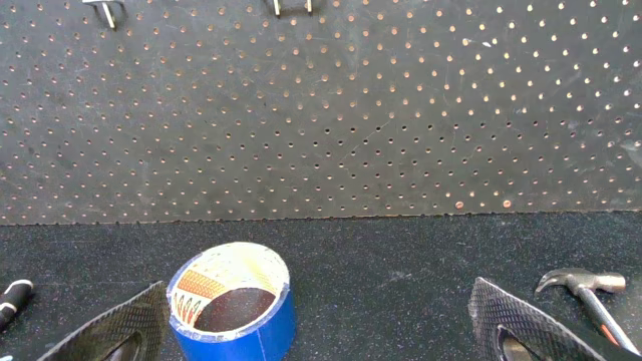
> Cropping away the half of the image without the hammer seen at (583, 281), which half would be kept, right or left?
right
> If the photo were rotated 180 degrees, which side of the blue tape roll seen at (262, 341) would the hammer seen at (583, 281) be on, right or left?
left
